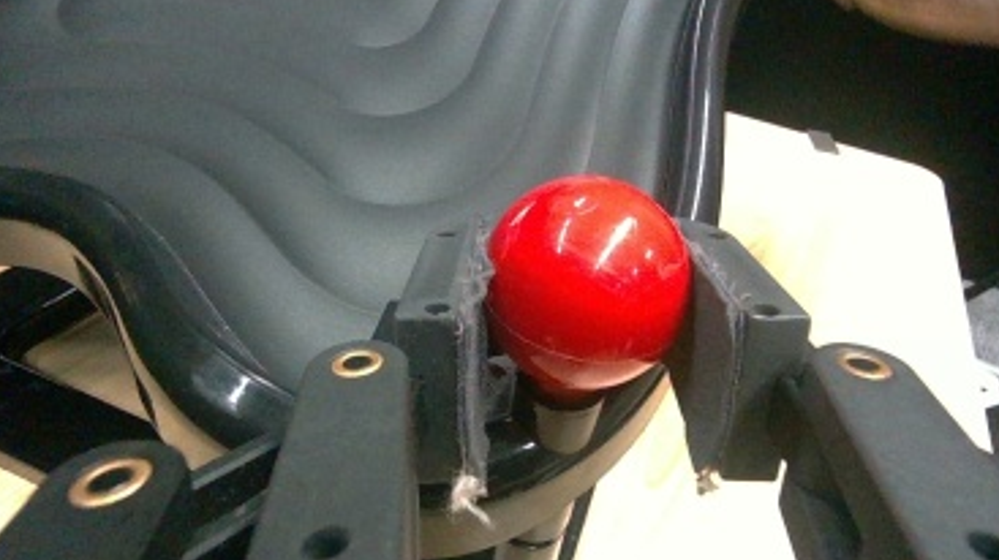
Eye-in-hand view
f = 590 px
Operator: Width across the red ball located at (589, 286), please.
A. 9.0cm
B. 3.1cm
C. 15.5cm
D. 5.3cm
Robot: B
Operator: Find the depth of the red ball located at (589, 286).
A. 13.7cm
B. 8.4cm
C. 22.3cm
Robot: B
